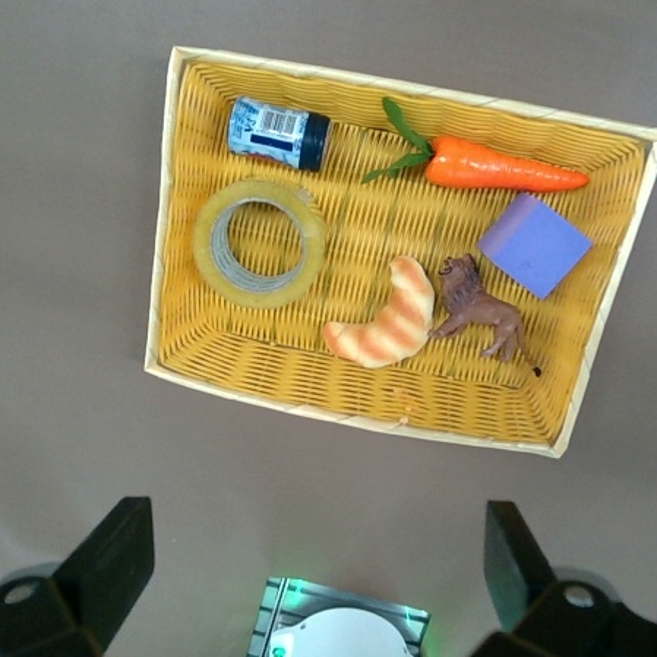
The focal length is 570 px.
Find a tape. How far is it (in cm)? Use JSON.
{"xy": [249, 290], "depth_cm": 49.3}
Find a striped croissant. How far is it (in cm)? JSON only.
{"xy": [395, 335], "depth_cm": 50.8}
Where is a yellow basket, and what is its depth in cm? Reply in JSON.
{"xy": [262, 357], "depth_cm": 54.2}
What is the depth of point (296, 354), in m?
0.552
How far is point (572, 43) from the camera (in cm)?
47.4
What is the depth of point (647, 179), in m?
0.436
